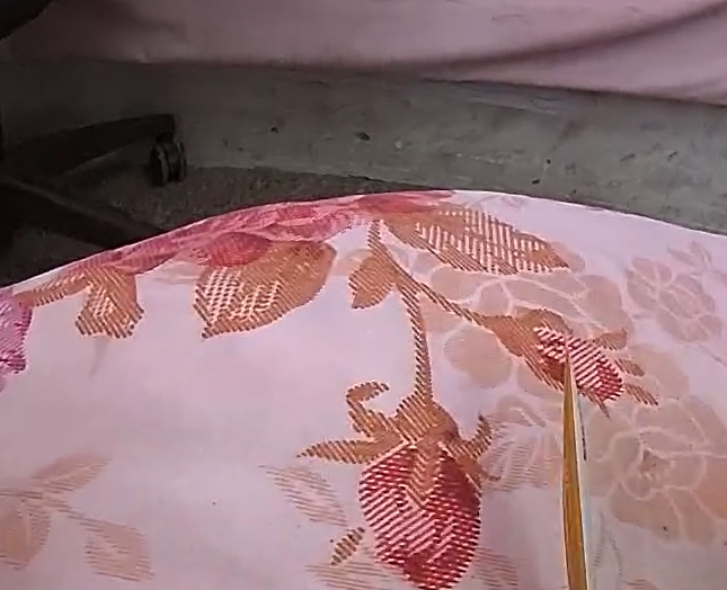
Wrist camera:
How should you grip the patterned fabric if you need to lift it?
Gently pinch a loose fold or edge.
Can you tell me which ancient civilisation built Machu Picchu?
The Inca
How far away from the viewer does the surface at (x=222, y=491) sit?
Maybe 12.4cm.
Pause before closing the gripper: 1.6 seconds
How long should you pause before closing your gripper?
I should pause for 1.6 seconds.
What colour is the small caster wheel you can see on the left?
The caster wheel is black.
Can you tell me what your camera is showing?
I see a pale pink fabric printed with red and brown flowers and leaves, a thin yellowish pointed strip in front of it, and a wheeled base and plain pink fabric behind.
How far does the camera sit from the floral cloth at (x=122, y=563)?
It's about 10.6cm away.
